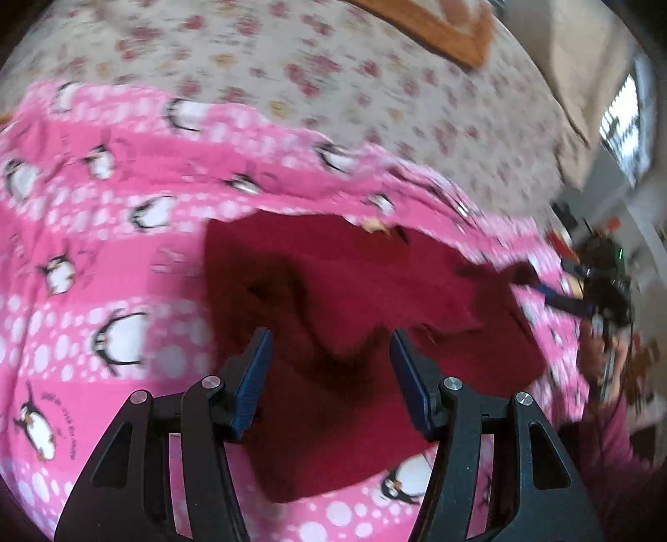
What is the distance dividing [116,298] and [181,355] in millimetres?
76

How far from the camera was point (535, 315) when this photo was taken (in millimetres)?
389

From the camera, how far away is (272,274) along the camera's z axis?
0.209m

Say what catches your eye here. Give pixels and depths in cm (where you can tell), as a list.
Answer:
- small dark red garment [354, 300]
- cream floral bedsheet [333, 84]: 27.2 cm
- bright window [625, 124]
- pink penguin-print blanket [104, 259]

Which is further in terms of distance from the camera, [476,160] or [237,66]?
[476,160]

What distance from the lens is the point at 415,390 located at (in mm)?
81

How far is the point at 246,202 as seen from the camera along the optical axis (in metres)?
0.277

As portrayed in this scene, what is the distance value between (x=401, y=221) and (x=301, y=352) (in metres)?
0.267

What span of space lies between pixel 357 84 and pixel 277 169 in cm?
17.0

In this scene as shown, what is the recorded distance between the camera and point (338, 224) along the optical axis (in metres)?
0.301

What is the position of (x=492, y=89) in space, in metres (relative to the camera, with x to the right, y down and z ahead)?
(0.341, -0.383, 0.347)

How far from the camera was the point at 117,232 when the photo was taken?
0.190 m

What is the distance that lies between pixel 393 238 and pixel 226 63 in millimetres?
323

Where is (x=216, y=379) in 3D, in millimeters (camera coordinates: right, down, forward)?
(-38, 36, 76)

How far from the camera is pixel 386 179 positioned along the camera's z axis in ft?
1.119

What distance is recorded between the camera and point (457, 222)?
44.0 centimetres

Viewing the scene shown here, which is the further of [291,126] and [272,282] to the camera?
[291,126]

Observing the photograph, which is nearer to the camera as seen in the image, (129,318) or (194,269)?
(129,318)
